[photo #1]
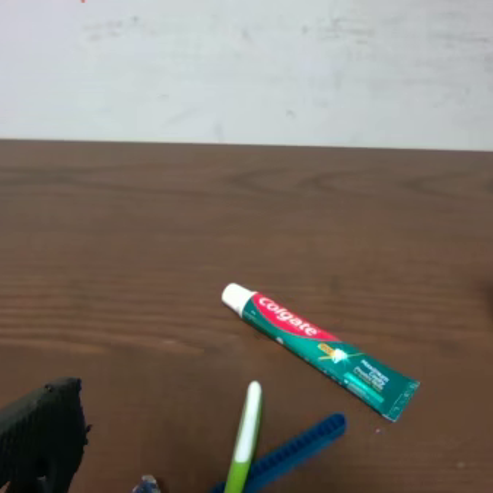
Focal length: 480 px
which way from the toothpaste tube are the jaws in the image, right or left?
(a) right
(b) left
b
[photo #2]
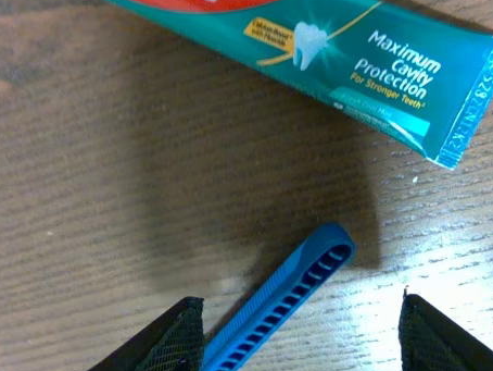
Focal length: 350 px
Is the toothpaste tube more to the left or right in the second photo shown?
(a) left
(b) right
b
